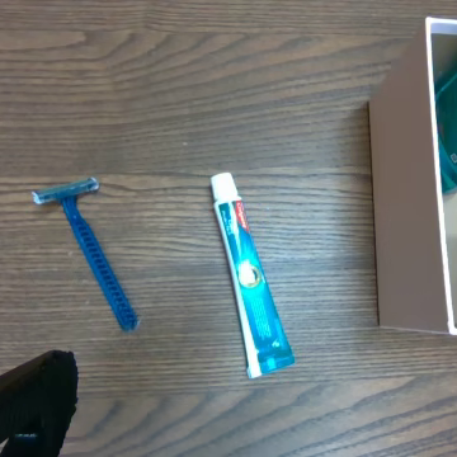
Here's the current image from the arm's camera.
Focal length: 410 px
Between the toothpaste tube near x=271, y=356 and the blue razor, which sits closer to the tool tip? Answer in a sentence.
The toothpaste tube, it's closer.
